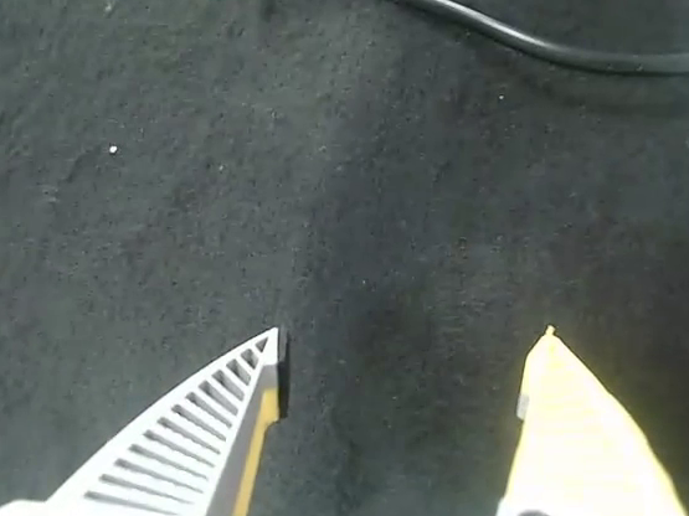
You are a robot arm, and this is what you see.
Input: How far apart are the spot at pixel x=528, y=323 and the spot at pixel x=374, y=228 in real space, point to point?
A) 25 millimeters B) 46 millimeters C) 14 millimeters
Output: B
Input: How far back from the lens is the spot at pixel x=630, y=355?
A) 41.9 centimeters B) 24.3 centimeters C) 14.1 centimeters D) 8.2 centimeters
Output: C
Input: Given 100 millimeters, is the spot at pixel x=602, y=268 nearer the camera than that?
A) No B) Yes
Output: A
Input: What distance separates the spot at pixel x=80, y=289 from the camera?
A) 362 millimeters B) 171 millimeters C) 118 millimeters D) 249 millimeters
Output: B
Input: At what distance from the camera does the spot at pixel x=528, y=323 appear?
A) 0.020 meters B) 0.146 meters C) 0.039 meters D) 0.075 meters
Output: B
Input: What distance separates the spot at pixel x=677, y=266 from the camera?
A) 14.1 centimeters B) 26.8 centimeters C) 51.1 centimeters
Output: A
